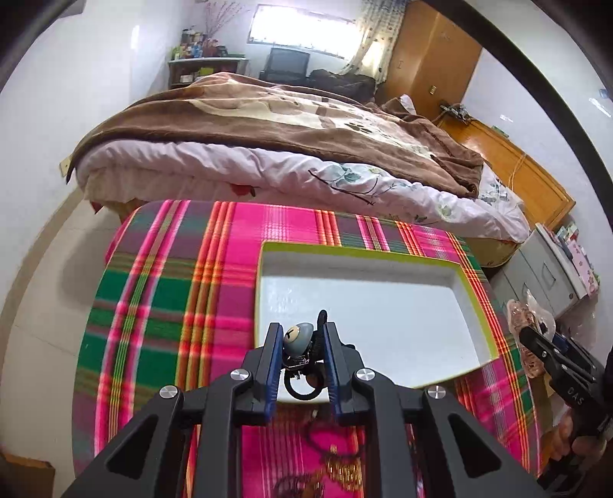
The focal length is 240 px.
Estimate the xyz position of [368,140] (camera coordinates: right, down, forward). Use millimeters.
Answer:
(260, -515, 827)

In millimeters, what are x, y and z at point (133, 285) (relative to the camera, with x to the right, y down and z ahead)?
(-176, 19, 196)

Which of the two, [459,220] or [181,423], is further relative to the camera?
[459,220]

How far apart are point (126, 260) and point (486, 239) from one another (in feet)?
3.63

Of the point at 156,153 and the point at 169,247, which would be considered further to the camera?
the point at 156,153

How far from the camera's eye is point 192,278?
0.728 ft

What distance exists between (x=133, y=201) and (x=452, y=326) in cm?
73.6

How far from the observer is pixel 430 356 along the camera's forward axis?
0.22 m

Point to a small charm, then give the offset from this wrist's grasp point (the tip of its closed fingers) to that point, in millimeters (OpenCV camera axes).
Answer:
(296,338), offset (-3, 0, -17)

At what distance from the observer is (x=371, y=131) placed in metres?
0.96

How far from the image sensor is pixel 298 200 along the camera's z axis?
1.882 ft

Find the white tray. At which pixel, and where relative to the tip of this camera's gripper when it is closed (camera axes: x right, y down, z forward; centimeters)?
[387, 255], offset (9.9, -4.9, 13.6)

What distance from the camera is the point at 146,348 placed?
0.16 m

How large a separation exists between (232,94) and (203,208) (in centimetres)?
85.9

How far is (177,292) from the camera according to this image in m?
0.21

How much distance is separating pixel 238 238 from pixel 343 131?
0.74 m

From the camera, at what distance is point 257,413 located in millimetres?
61

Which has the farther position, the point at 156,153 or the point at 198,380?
the point at 156,153

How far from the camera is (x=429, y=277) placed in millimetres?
295
